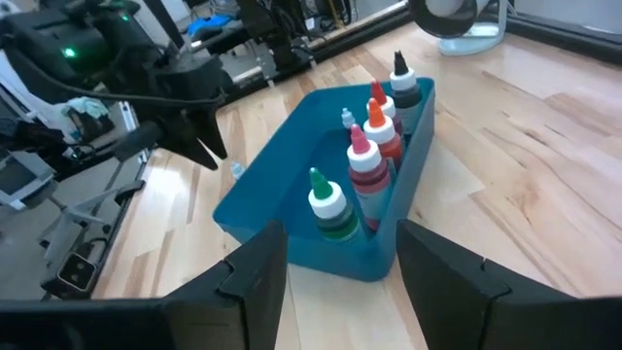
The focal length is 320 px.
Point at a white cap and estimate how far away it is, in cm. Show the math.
Pixel: (327, 208)
Opposite edges: (312, 208), (342, 193)
Size in the image = √((342 - 312)² + (208 - 193)²) = 34 px
Actual size ≈ 2.7 cm
Depth = focal length · actual size / size in the image = 320 · 2.7 / 34 = 25.4 cm
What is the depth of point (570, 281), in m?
0.233
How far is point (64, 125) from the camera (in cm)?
336.8
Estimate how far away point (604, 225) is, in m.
0.253
